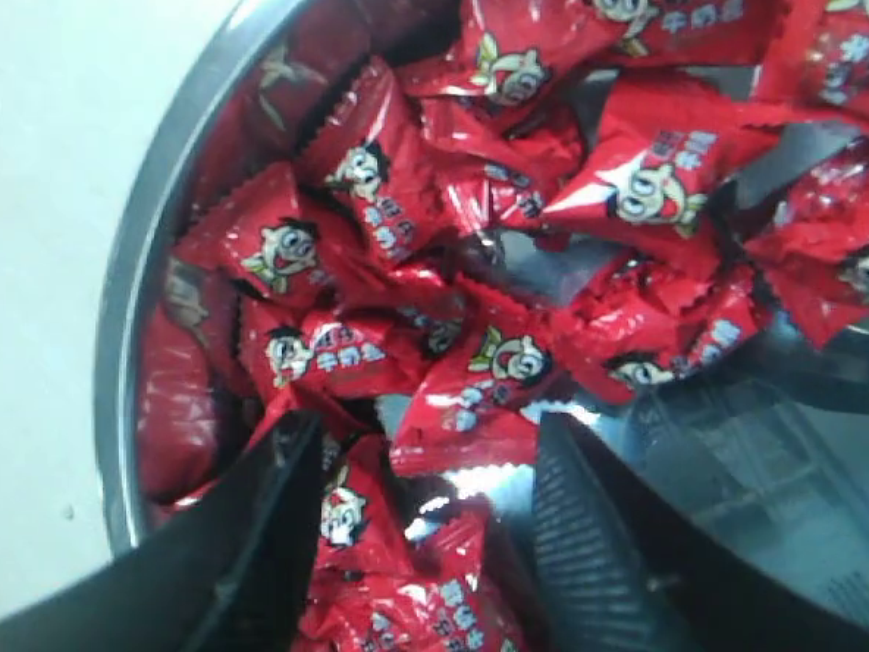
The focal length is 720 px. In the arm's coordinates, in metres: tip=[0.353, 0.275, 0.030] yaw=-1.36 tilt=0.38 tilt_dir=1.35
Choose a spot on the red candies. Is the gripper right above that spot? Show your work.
Red candies: pixel (483, 386)
Where the gripper would land: (459, 425)
Gap right in the picture ≈ 0.003 m
Gap up in the picture ≈ 0.006 m
Picture right, in the arm's axes = (cos(yaw), sin(yaw)) = (cos(-1.36), sin(-1.36)) = (0.209, -0.978)
Picture up, in the arm's axes = (-sin(yaw), cos(yaw)) = (0.978, 0.209)
Move = gap right × picture right + gap up × picture up = 0.003 × (0.209, -0.978) + 0.006 × (0.978, 0.209) = (0.006, -0.002) m
Target = tip + move = (0.353, 0.275) + (0.006, -0.002) = (0.359, 0.273) m
Distance to move = √(0.006² + (-0.002)²) = 0.006 m
Lined up (within 0.02 m)? 0.006 < 0.02, so yes
